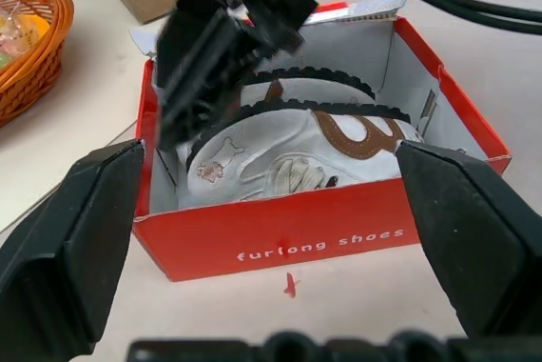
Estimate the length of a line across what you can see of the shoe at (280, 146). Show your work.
Physical size ≈ 14.4 cm
Endpoints: (187, 160), (413, 128)
Size in pixels = √((413 - 187)² + (160 - 128)²) = 228 px
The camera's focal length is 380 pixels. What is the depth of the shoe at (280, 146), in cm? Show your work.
Distance from the camera = focal length · physical size / size in pixels = 380 · 14.4 / 228 = 24.0 cm
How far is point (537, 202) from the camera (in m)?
0.239
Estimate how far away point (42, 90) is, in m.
0.405
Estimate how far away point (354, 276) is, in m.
0.227
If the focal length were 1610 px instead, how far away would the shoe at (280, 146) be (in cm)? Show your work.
Distance from the camera = focal length · physical size / size in pixels = 1610 · 14.4 / 228 = 101.7 cm
